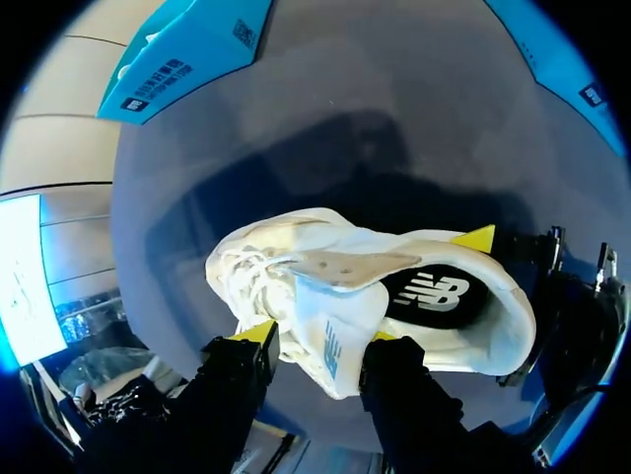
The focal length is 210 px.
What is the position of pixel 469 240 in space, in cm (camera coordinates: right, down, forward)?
(11.1, -0.1, 11.8)

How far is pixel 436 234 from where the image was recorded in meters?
0.157

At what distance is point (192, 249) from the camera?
0.280m

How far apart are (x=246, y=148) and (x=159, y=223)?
23.6 centimetres

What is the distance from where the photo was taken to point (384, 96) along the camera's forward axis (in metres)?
0.167

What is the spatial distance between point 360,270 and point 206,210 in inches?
9.62

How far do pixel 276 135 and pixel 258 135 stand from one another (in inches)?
0.98

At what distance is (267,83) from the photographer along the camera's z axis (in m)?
0.204

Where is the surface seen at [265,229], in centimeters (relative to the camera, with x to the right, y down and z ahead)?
(-4.1, -1.0, 17.3)

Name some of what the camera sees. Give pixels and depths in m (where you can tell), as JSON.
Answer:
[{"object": "tongue", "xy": [330, 327]}, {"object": "dark insole", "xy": [434, 294], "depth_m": 0.140}]

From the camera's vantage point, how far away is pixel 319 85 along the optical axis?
0.610ft

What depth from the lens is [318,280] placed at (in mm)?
92

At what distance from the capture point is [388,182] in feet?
0.596

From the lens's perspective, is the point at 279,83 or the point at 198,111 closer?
the point at 279,83

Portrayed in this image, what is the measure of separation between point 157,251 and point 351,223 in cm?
36.6

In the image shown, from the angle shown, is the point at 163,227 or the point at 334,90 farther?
the point at 163,227

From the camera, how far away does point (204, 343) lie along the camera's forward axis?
311 mm

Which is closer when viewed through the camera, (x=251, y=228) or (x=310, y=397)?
(x=251, y=228)
